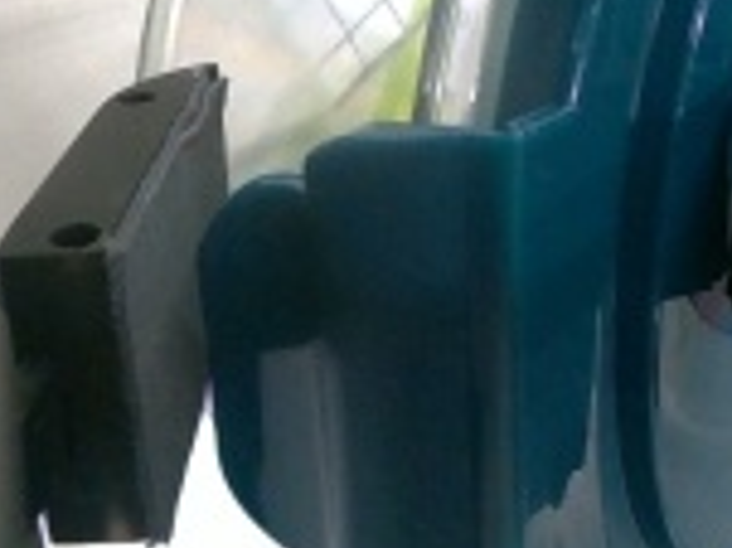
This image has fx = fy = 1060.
Input: Which is further off, pixel (676, 356) or pixel (50, 240)?
Output: pixel (676, 356)
Input: In this picture, how far from the camera is the teal latch seen at (433, 370)?
Output: 8.5 centimetres
Input: Could you estimate how far pixel (419, 526) is from the camera?
Output: 9.1 centimetres
Input: how far apart the teal latch seen at (433, 370) and pixel (656, 123)
Output: 3.4 centimetres
Input: How far away from the viewer does pixel (191, 133) sit?
Output: 9.6 centimetres
Input: Depth estimate for pixel (656, 123), please.
Output: 9.8 centimetres
